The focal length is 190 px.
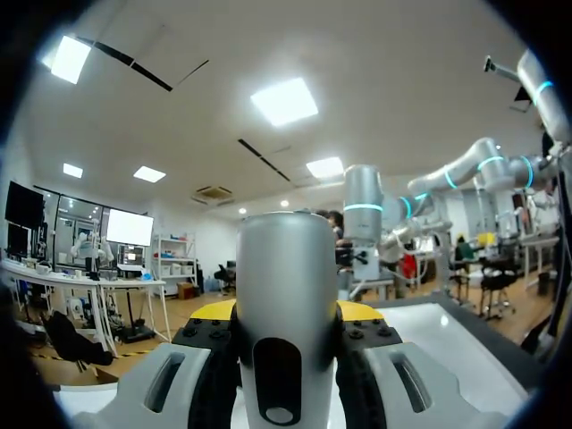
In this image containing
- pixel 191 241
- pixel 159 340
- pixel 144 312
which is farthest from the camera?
pixel 191 241

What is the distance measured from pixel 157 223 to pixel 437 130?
20.312ft

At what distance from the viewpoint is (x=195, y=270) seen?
4.472 metres

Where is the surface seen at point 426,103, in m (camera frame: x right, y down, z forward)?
(1.733, -1.496, 1.581)

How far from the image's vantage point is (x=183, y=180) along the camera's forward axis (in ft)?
11.368

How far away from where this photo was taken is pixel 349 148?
9.343 ft

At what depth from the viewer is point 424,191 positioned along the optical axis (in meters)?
0.653

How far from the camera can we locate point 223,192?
4.370 m

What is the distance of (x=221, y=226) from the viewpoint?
224.70 inches

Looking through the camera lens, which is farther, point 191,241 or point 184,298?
point 191,241

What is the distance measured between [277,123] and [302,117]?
1.104 ft

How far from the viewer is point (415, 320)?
0.431 metres

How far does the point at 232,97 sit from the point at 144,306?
3833 mm

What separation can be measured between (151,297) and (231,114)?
418.5cm

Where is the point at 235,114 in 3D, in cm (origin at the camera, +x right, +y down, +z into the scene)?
(-66.9, -129.1, 198.1)

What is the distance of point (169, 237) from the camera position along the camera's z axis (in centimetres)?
397.8

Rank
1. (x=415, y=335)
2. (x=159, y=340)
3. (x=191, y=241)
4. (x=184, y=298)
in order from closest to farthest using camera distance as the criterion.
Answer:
1. (x=415, y=335)
2. (x=159, y=340)
3. (x=184, y=298)
4. (x=191, y=241)

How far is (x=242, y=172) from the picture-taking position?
11.361 feet

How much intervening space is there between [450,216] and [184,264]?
23.210 ft

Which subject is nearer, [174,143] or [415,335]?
[415,335]

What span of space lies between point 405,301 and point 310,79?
2.029 meters

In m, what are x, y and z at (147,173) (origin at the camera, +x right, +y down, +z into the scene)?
(-2.782, -0.917, 2.848)
